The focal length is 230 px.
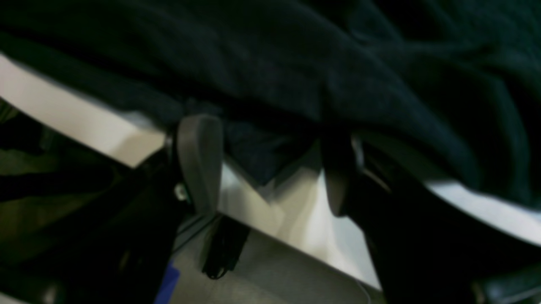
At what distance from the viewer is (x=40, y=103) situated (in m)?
0.14

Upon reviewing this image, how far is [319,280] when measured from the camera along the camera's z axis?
2.814ft

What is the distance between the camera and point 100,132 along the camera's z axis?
139 mm

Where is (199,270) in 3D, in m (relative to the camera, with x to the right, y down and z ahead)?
(-0.276, 0.453, 0.885)

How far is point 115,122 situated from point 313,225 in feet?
0.43

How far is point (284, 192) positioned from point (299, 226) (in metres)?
0.02

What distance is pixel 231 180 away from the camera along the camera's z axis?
128mm

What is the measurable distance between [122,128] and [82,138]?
0.03 meters

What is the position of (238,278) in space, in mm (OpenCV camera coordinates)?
(-126, 481, 881)

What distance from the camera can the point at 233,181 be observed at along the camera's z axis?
0.419ft

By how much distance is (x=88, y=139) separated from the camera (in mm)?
140

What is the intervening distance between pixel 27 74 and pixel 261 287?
0.93 m

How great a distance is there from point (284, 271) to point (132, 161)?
2.854ft

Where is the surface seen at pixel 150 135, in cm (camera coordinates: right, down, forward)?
(-7.1, -1.0, 13.6)

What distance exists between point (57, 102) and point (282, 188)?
0.15 metres

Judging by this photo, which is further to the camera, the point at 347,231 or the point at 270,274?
the point at 270,274

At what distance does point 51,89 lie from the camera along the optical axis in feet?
0.46

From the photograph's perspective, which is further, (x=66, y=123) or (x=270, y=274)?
(x=270, y=274)

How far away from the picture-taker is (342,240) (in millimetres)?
122

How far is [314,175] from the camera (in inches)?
4.82
